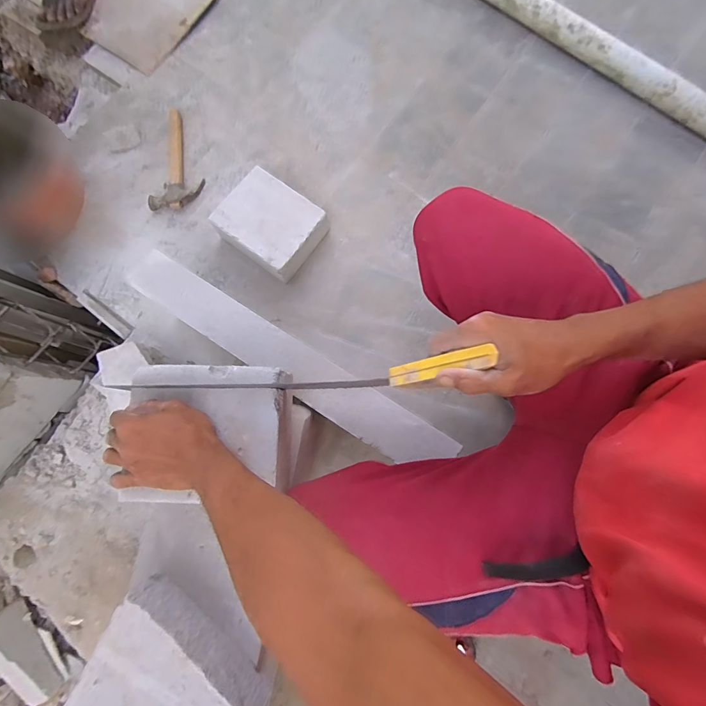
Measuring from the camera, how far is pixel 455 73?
2.973 feet

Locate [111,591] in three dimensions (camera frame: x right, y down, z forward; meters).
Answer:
(-0.474, 0.469, 0.750)

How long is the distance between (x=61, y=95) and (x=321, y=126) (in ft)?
2.697

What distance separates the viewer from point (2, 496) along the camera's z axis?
79.5cm

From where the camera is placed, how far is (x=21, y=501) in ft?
2.598

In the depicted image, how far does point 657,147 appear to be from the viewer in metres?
0.830

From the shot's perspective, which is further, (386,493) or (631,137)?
(631,137)

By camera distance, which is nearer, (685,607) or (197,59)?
(685,607)

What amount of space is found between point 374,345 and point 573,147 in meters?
0.620

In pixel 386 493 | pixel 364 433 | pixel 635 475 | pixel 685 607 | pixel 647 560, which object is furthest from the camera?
pixel 364 433

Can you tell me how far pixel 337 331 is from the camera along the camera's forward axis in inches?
31.19

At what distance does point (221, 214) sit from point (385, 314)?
38.8 centimetres

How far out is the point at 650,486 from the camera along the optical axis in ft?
0.855

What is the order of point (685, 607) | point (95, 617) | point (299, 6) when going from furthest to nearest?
point (299, 6) > point (95, 617) > point (685, 607)

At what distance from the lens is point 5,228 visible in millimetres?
846

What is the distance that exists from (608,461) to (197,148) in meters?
0.984

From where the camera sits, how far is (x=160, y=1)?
3.045 ft

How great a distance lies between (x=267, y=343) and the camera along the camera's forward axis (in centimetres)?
59.7

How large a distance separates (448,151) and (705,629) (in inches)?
36.42

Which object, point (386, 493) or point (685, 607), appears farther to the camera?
point (386, 493)

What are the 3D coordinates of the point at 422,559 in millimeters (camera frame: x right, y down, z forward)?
(73, 219, 406)

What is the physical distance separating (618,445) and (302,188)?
30.55 inches

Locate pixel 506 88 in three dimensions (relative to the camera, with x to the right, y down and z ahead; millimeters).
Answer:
(354, -611, 884)
